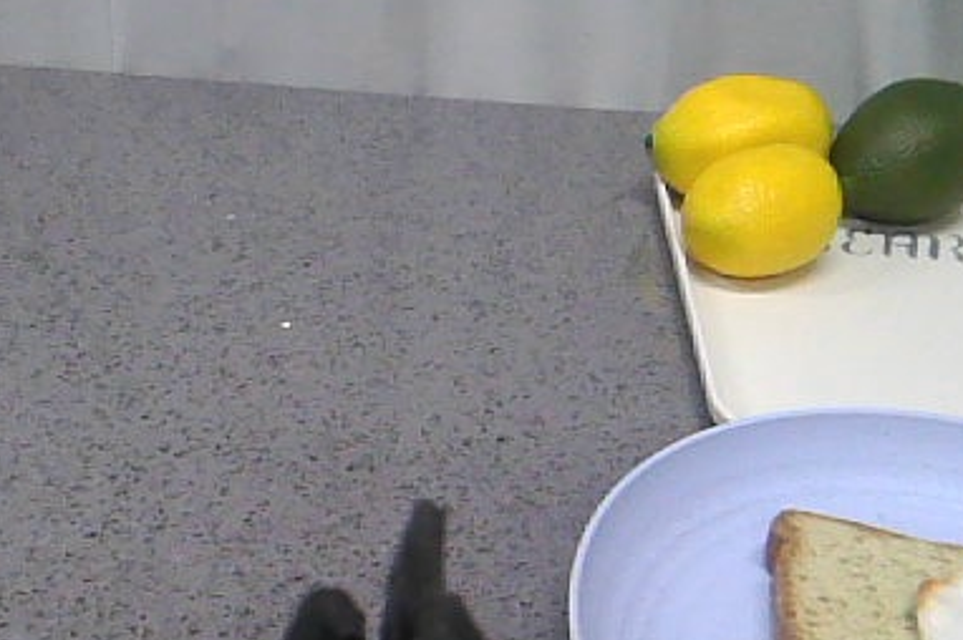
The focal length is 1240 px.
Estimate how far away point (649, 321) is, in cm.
51.5
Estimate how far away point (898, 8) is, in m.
0.681
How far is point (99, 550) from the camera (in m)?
0.384
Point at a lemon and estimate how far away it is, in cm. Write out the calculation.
Location: (760, 215)
Edges: (681, 210), (840, 210)
Span in the image = 840 - 681 = 159 px
Real span ≈ 6.6 cm
Distance from the camera = focal length · real span / span in the image = 1240 · 6.6 / 159 = 51.5 cm
